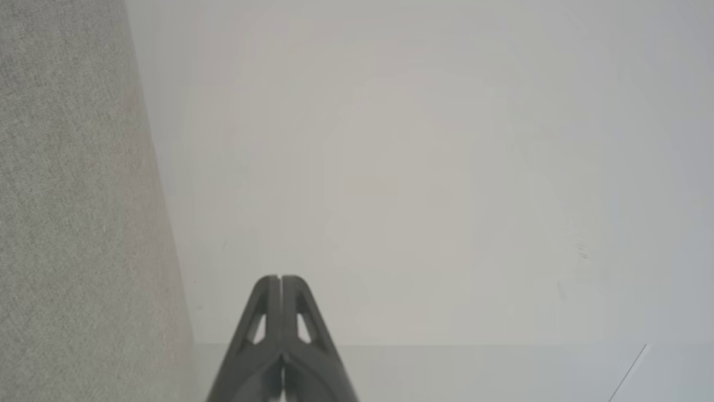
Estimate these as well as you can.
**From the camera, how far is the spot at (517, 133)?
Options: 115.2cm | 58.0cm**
58.0cm

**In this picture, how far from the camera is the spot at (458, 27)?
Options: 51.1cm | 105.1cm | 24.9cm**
51.1cm

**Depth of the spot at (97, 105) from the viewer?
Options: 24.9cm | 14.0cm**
24.9cm

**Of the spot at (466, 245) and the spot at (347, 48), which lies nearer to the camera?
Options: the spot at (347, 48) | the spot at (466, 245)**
the spot at (347, 48)

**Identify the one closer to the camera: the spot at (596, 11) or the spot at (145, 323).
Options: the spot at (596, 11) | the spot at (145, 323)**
the spot at (145, 323)

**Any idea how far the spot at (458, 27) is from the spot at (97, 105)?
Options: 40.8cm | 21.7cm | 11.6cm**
40.8cm

